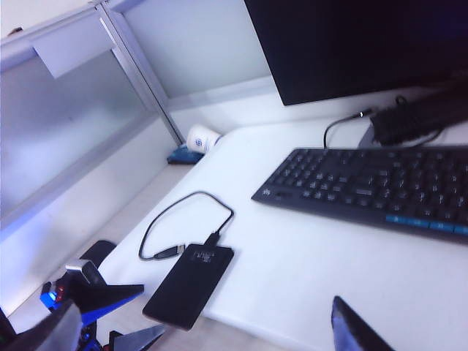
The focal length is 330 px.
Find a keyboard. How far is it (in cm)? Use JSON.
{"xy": [373, 183], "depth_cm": 42.6}
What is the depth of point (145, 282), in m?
0.49
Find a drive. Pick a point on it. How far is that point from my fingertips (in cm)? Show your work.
Where the fingertips would meet: pixel (207, 303), depth: about 9.6 cm
Drive: pixel (189, 285), depth: about 43.0 cm
Ahead = object depth - fingertip depth = 43.0 - 9.6 = 33.4 cm
Right of the fingertips: about -5.4 cm
Down from the fingertips: about 10.6 cm
Straight-line distance = sqrt(ahead^2 + right^2 + down^2) = sqrt(33.4^2 + (-5.4)^2 + 10.6^2) = 35.5 cm
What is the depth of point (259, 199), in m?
0.51
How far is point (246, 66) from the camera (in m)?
0.72
